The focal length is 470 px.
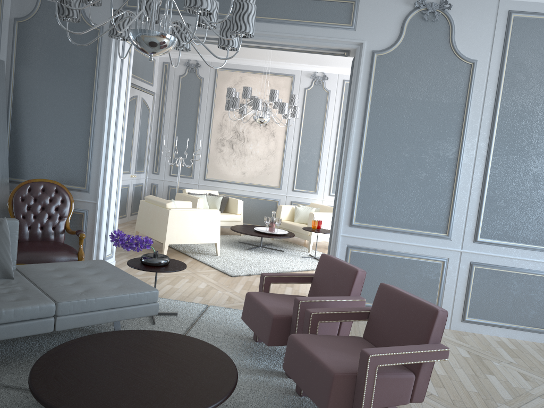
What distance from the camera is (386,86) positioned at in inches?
150

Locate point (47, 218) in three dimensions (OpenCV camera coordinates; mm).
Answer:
(-1874, 190, 3923)

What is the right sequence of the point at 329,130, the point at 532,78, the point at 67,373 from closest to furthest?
1. the point at 67,373
2. the point at 532,78
3. the point at 329,130

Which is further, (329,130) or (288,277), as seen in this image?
(329,130)

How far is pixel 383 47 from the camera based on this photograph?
379 cm

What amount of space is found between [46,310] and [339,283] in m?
1.65

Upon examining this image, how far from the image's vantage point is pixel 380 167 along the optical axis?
12.7 feet

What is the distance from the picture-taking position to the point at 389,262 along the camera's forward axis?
3.90 metres

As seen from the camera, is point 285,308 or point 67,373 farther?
point 285,308

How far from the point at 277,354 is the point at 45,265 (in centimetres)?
160

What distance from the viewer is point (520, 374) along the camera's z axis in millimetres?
3115

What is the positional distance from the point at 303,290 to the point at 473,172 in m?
1.87

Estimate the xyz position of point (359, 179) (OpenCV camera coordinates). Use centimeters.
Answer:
(72, -14, 388)

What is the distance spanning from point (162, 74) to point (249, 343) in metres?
5.72

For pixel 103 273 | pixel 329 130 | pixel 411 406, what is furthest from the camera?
pixel 329 130

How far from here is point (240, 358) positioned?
2824mm

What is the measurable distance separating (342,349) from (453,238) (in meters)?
1.96

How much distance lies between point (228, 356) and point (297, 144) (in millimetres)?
5515

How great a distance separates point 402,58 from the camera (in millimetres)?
3784

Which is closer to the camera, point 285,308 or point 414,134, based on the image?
point 285,308

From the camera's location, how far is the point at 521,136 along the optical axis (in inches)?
147

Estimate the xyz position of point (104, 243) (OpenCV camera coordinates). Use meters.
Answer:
(-1.51, 0.43, 4.25)

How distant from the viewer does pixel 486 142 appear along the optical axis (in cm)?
376
